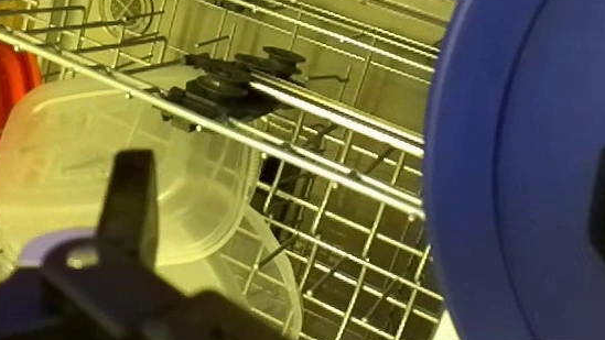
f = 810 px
Q: Tell me the distance between the camera and the spot at [3, 58]. In m, please.
A: Approximately 0.648 metres
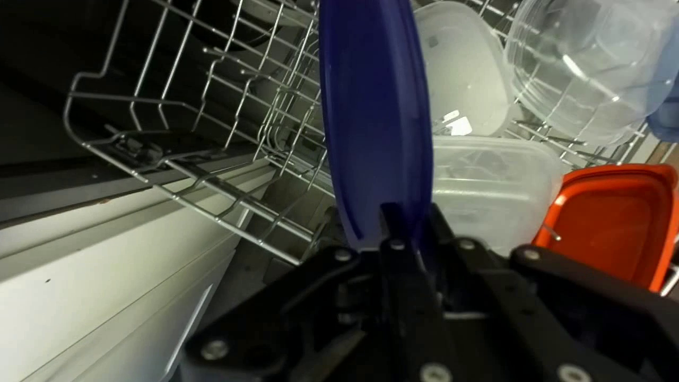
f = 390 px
Q: Tell me the distance between the camera and the spot at [218, 116]. In m, please.
A: Approximately 0.498 metres
